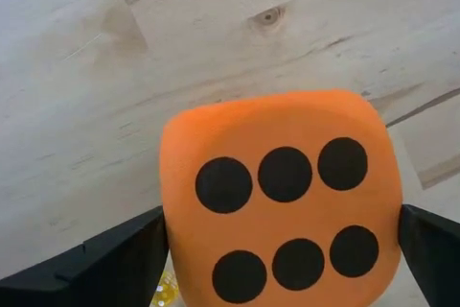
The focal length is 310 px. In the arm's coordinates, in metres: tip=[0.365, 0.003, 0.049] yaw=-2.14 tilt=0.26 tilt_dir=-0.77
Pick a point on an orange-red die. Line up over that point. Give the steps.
Orange-red die: at (281, 191)
Going straight down, the gripper lands at: (286, 216)
Error right in the image ≈ -0.003 m
Error up in the image ≈ 0.011 m
Image right, in the arm's axes = (cos(yaw), sin(yaw)) = (cos(-2.14), sin(-2.14)) = (-0.539, -0.842)
Image up, in the arm's axes = (-sin(yaw), cos(yaw)) = (0.842, -0.539)
Move = error right · image right + error up · image up = -0.003 · (-0.539, -0.842) + 0.011 · (0.842, -0.539) = (0.011, -0.003) m
New position = tip + move = (0.365, 0.003) + (0.011, -0.003) = (0.376, 0.000) m
Distance to move = √(0.011² + (-0.003)²) = 0.011 m
Lined up already (within 0.02 m)? 0.011 < 0.02, so yes
